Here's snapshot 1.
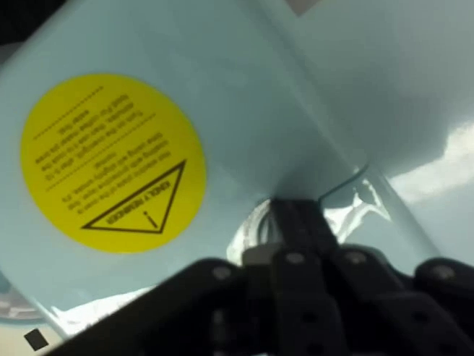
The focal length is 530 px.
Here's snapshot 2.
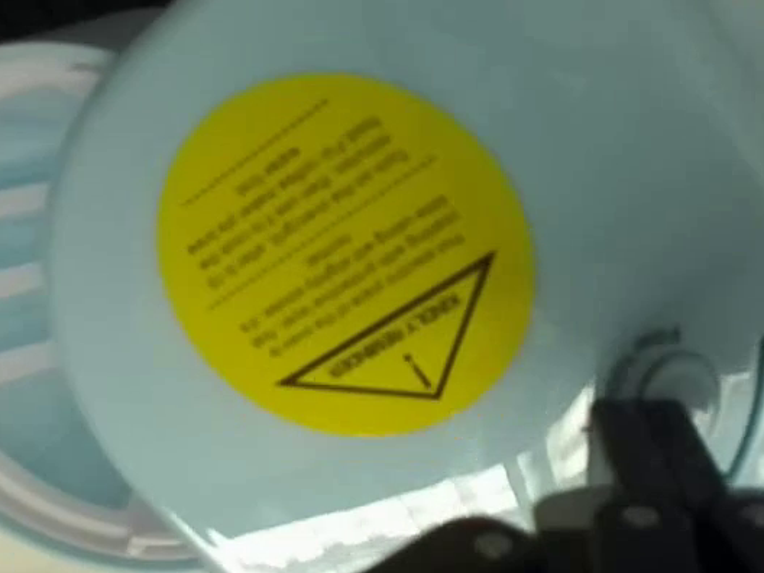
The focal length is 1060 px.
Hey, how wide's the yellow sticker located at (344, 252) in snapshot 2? 0.064 meters
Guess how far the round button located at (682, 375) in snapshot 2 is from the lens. 0.172 meters
